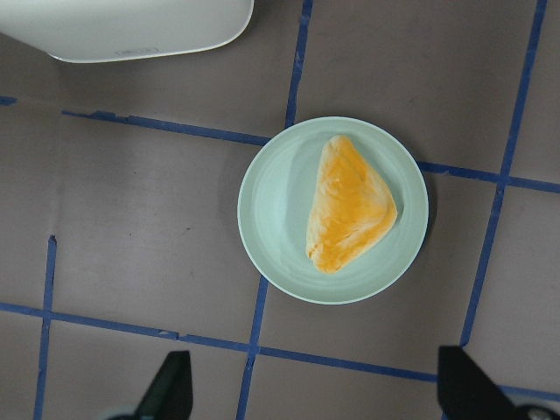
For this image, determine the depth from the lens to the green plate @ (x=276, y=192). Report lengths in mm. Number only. 443
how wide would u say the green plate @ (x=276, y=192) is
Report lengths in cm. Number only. 20.1
